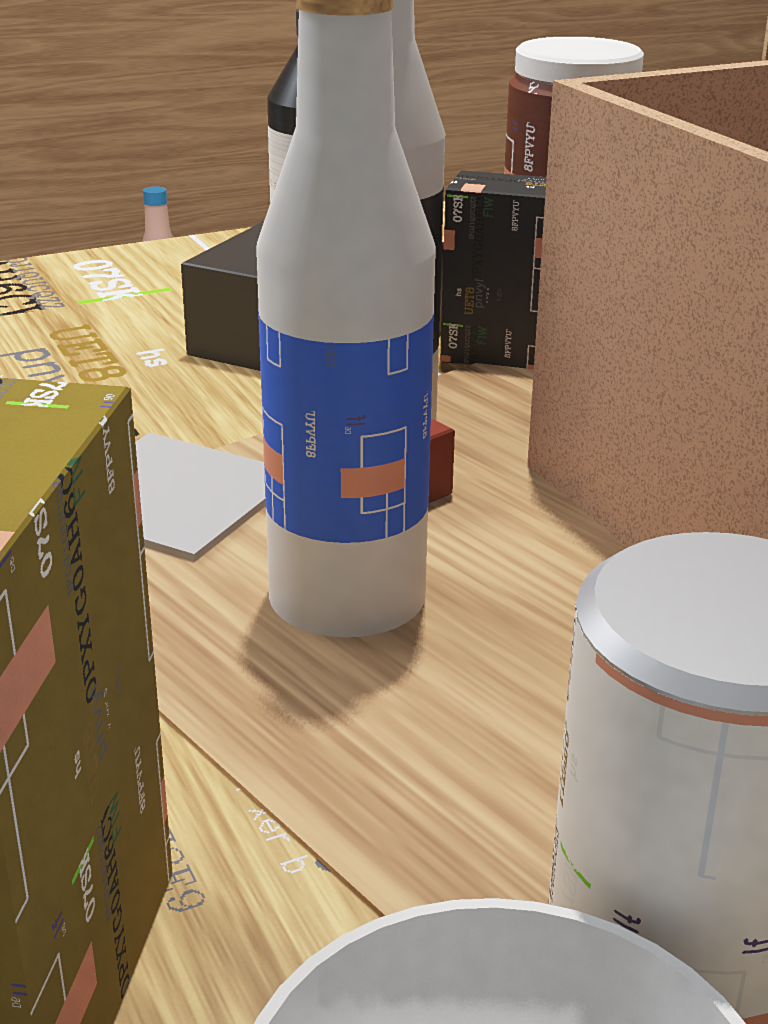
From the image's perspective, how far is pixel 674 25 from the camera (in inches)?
131.48

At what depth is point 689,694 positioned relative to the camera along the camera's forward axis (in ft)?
0.977

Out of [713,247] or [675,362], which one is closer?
[713,247]

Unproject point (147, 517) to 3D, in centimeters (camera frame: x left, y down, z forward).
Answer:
(9.8, 0.2, 57.4)

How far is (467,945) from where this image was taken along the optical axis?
1.091ft

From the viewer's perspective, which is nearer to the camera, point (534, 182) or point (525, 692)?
point (525, 692)

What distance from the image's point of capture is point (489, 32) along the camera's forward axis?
10.360ft

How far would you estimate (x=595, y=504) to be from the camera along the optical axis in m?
0.579

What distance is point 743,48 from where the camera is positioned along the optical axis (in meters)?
3.446

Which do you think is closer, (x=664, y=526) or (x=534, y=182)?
(x=664, y=526)

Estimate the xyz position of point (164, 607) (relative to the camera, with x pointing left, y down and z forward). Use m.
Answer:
(0.083, 0.036, 0.521)

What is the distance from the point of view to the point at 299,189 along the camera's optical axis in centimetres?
43.8

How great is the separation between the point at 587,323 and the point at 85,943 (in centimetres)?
32.9

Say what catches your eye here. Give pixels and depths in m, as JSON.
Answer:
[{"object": "bottle", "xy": [346, 341], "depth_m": 0.449}]

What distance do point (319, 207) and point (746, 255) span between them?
14.3 centimetres

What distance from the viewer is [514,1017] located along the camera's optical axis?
0.333 meters

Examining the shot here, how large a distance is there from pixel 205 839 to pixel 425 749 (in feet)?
0.257

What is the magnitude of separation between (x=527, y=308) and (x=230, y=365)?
15.8 cm
